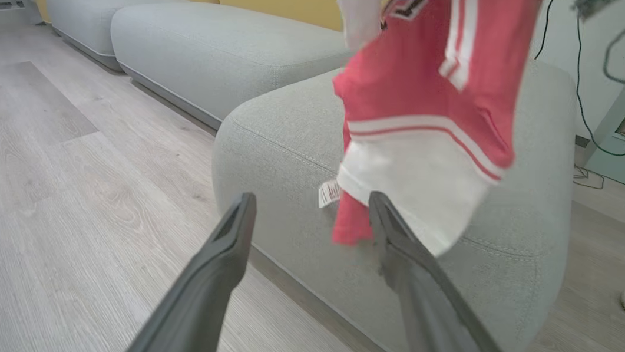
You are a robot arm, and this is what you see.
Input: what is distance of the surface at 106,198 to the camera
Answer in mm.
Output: Estimated at 794 mm.
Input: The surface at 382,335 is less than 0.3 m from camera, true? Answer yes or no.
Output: No
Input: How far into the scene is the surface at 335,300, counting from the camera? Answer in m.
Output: About 0.453 m from the camera.
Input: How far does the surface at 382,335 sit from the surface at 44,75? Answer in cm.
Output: That's roughly 201.2 cm.
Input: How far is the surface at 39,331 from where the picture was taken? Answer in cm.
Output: Its depth is about 51.1 cm.
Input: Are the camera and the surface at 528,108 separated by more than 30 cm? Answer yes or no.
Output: Yes
